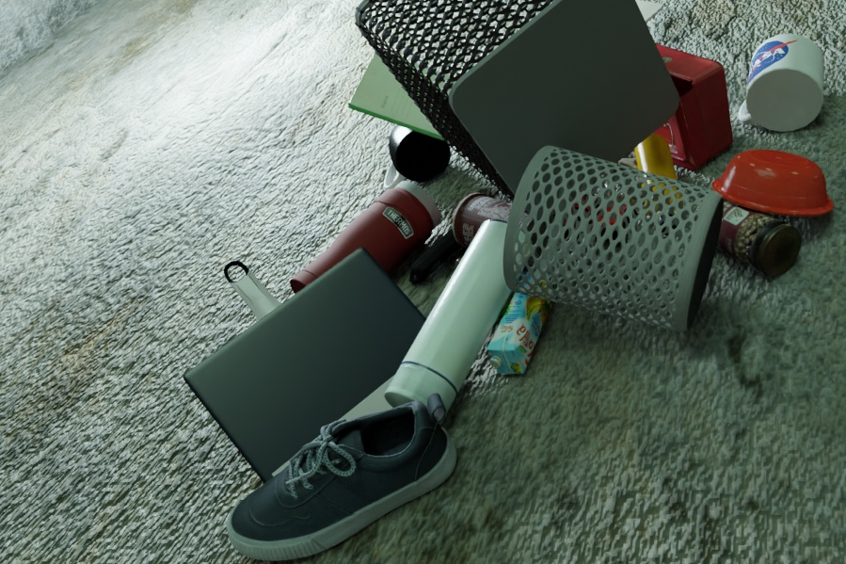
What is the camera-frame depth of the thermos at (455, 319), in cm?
91.4
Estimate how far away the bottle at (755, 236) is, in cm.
91.6
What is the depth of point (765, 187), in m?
0.917
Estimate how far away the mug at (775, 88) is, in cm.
110.4
